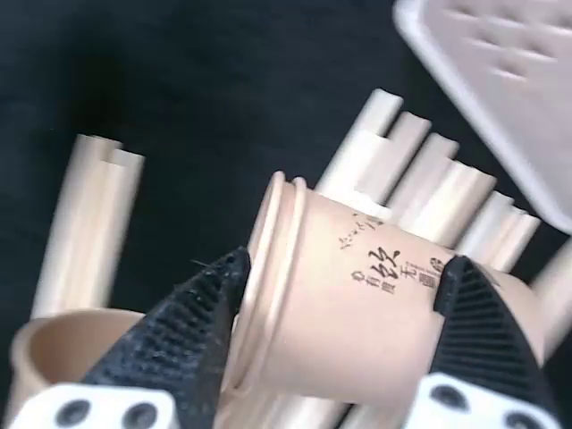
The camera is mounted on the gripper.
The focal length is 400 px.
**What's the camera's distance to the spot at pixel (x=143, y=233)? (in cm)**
19 centimeters

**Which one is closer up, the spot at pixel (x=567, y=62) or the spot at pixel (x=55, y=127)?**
the spot at pixel (x=567, y=62)

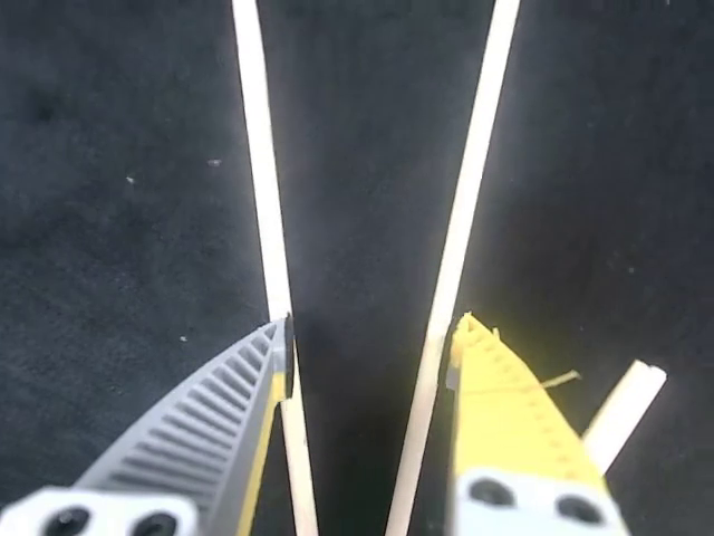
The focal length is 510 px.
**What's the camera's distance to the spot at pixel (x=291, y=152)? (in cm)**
12 centimeters

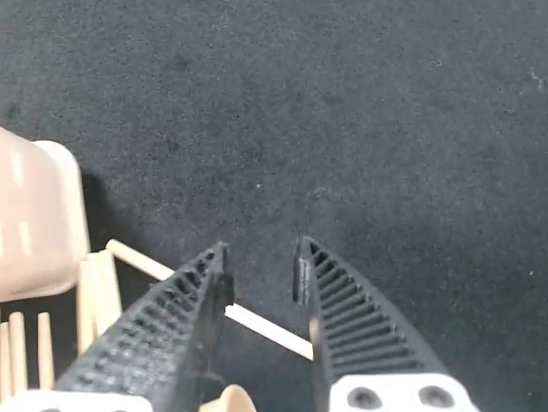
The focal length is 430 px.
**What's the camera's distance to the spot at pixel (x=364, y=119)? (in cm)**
21 centimeters

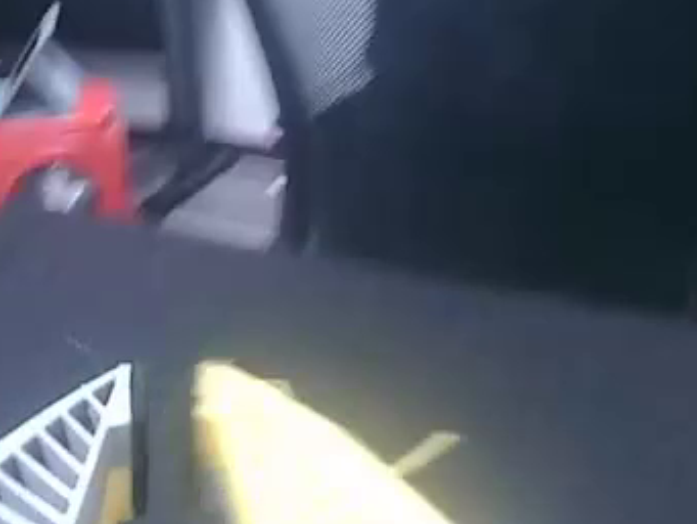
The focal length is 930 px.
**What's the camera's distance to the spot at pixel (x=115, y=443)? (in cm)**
11 centimeters

